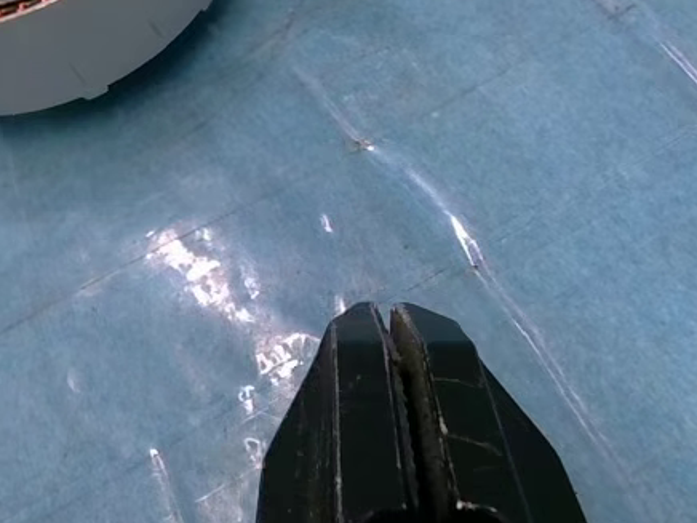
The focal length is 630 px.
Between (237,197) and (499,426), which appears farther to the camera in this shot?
(237,197)

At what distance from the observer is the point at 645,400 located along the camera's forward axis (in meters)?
0.11

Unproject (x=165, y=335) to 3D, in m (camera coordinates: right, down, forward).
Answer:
(-0.038, 0.015, 0.128)

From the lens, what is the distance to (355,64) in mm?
158

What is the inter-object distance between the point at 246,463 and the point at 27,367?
5.2cm

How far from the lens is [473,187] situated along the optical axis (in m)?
0.14

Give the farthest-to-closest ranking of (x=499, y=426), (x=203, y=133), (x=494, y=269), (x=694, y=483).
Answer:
1. (x=203, y=133)
2. (x=494, y=269)
3. (x=694, y=483)
4. (x=499, y=426)

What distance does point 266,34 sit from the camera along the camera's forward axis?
0.17m

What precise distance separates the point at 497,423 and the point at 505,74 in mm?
106

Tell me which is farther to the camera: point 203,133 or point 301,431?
point 203,133

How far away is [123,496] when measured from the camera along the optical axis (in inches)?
4.46

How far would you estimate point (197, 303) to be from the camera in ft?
0.43

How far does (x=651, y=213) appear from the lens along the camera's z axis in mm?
131

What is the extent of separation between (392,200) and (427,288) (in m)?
0.02

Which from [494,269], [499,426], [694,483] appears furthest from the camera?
[494,269]

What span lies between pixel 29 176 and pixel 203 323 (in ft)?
0.21

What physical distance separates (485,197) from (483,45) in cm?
4.5

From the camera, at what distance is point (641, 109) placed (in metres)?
0.14

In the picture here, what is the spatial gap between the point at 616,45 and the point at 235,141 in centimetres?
9.4

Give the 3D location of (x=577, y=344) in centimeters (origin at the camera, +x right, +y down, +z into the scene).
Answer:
(4.3, 1.6, 12.0)

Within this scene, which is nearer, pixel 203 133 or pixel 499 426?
pixel 499 426

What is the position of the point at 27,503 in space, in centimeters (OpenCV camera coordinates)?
(-6.0, 4.6, 11.4)

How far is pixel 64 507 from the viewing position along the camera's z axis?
113 mm
